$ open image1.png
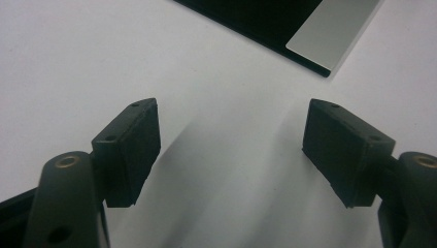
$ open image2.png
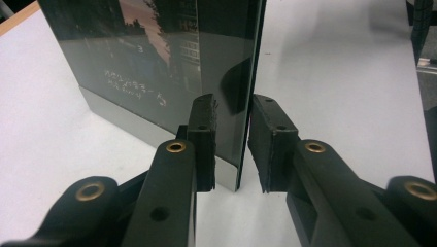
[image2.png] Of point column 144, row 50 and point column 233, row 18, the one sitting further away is point column 144, row 50.
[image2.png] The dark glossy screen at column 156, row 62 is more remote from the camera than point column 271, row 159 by 4.4 cm.
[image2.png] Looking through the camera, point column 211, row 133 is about 8.1 cm away.
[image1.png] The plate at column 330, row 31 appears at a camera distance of 13.9 cm.
